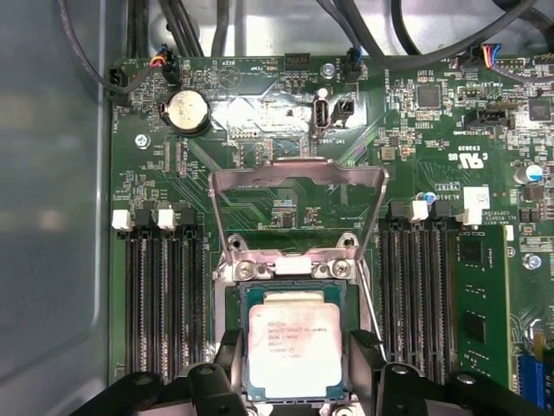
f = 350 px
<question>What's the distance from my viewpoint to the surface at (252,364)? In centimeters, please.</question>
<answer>15.8 centimeters.</answer>
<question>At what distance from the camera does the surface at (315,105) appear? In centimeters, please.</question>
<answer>16.3 centimeters.</answer>
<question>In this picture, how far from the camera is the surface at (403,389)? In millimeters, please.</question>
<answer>97 millimeters.</answer>
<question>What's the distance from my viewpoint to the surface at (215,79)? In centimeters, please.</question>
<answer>17.5 centimeters.</answer>
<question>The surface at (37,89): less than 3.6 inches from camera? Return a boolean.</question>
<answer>False</answer>
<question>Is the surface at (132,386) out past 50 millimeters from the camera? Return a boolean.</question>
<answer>True</answer>
